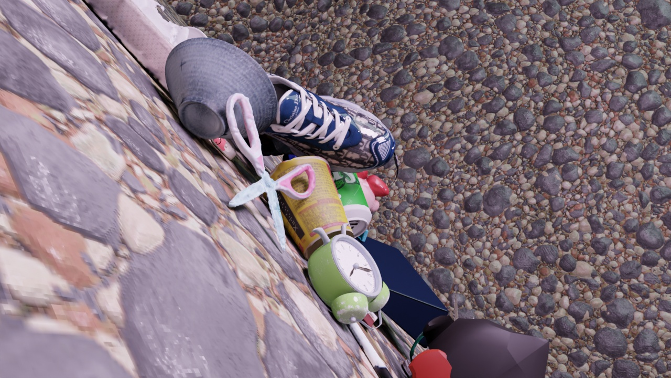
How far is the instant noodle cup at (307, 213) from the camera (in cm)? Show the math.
Edges: (286, 160), (318, 247)
Real size across the view ≈ 12.1 cm
Size in pixels = sqrt((318 - 286)^2 + (247 - 160)^2) = 93 px
Focal length ≈ 480 px
Depth = focal length * real size / size in pixels = 480 * 12.1 / 93 = 62.5 cm
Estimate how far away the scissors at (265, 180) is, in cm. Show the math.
Edges: (234, 94), (284, 250)
Real size across the view ≈ 17.6 cm
Size in pixels = sqrt((284 - 234)^2 + (250 - 94)^2) = 164 px
Depth = focal length * real size / size in pixels = 480 * 17.6 / 164 = 51.5 cm
